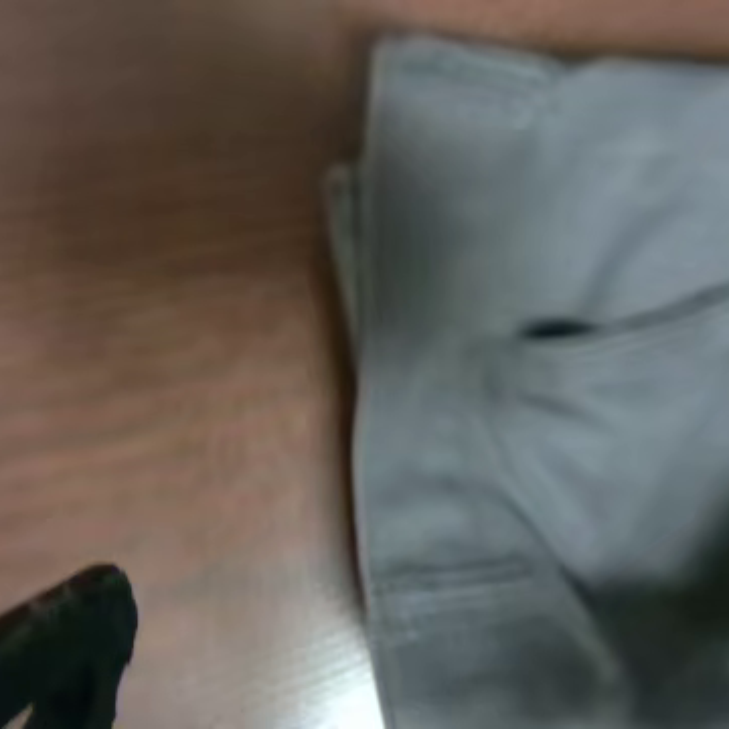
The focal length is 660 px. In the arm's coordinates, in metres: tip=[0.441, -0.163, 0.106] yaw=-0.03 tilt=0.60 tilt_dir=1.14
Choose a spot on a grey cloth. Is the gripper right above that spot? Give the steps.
Grey cloth: at (711, 290)
Going straight down, the gripper lands at: (342, 506)
Offset right in the image: about 0.129 m
Offset up in the image: about 0.075 m
Image right, in the arm's axes = (cos(yaw), sin(yaw)) = (cos(-0.03), sin(-0.03)) = (1.000, -0.030)
Image up, in the arm's axes = (-sin(yaw), cos(yaw)) = (0.030, 1.000)
Move = offset right * image right + offset up * image up = 0.129 * (1.000, -0.030) + 0.075 * (0.030, 1.000) = (0.131, 0.071) m
New position = tip + move = (0.441, -0.163) + (0.131, 0.071) = (0.572, -0.092) m
Length of the move = sqrt(0.131^2 + 0.071^2) = 0.149 m
Lined up (within 0.02 m)? 0.149 >= 0.02, so no
